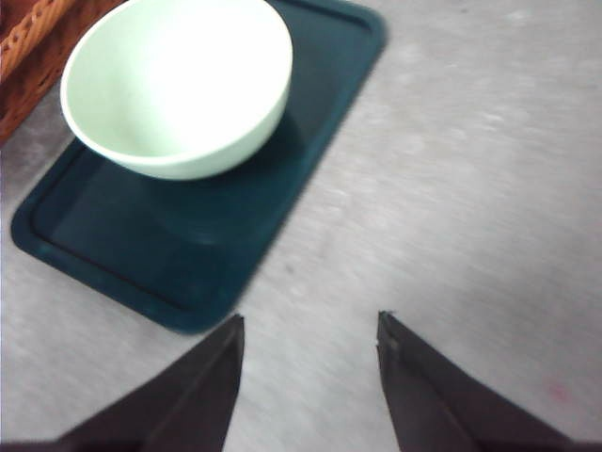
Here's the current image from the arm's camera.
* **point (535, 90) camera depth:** 29.3 cm
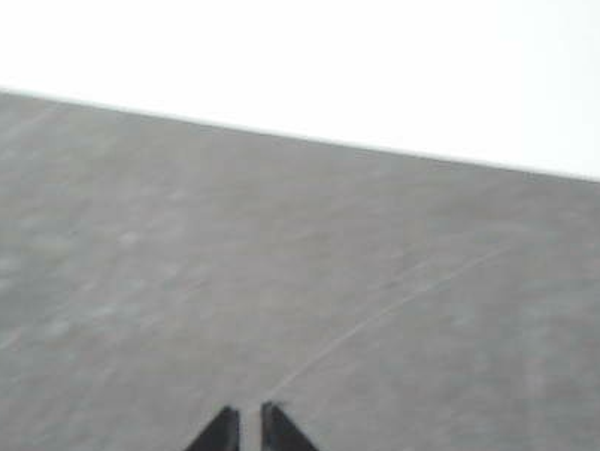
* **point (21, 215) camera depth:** 47.6 cm
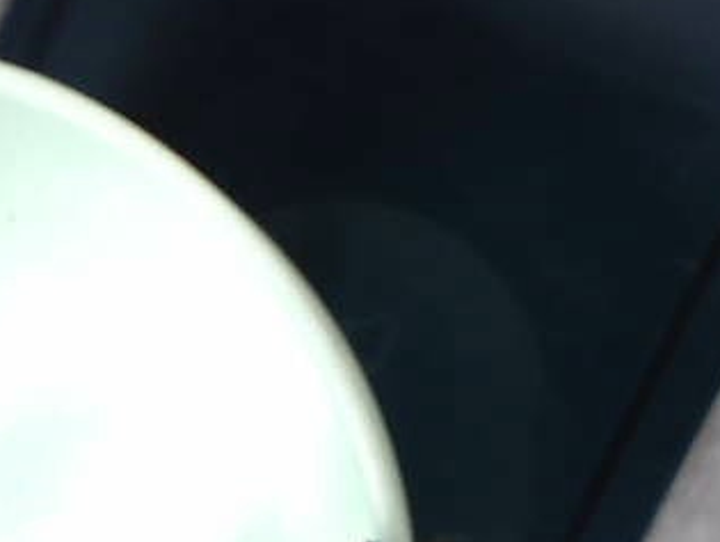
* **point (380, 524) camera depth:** 10.8 cm
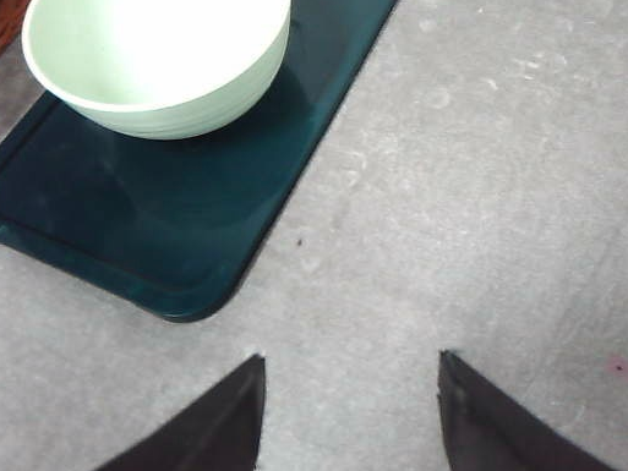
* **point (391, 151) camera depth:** 29.9 cm
